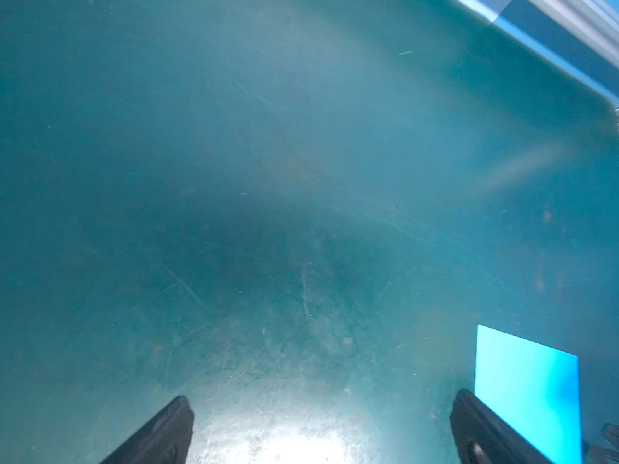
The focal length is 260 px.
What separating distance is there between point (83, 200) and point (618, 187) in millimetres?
785

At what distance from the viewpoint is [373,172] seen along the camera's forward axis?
0.27 meters

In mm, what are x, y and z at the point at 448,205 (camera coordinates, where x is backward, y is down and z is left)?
(-299, -28, -164)

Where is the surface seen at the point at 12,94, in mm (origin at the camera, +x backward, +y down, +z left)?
(-180, -83, 192)

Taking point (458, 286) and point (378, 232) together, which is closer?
point (378, 232)

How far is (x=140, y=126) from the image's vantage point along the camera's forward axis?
20.2cm

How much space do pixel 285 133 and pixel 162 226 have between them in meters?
0.13

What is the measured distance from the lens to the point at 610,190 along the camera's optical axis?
449 mm

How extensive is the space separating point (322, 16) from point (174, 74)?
169 millimetres

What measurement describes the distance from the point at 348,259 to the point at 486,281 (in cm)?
18.6

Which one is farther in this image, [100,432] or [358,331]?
[358,331]

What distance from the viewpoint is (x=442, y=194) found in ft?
0.98

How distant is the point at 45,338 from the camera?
16.1 centimetres

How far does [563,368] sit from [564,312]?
6.9 cm

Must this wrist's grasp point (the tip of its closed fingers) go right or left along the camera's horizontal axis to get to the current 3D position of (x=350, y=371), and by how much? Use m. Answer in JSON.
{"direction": "right", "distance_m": 0.033}

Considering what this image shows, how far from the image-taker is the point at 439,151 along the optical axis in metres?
0.31

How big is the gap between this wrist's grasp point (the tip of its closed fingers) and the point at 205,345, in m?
0.12

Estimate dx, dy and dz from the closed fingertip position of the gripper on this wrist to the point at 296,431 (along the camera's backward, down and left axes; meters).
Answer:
(-0.105, 0.090, 0.013)

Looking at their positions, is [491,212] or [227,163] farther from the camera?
[491,212]

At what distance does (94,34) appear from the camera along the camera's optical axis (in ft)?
0.67

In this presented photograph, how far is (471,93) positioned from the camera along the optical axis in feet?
1.16

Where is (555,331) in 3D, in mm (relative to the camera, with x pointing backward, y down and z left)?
(-327, 125, -329)

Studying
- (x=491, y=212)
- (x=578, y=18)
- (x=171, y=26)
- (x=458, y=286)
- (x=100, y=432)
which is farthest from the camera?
(x=578, y=18)

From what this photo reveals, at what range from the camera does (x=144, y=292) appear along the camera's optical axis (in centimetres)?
18.2

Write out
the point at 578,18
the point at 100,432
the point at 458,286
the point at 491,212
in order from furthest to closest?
1. the point at 578,18
2. the point at 491,212
3. the point at 458,286
4. the point at 100,432

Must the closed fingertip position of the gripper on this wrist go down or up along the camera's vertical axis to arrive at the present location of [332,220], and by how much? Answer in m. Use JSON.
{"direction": "up", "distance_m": 0.063}

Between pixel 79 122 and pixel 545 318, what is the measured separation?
0.52m
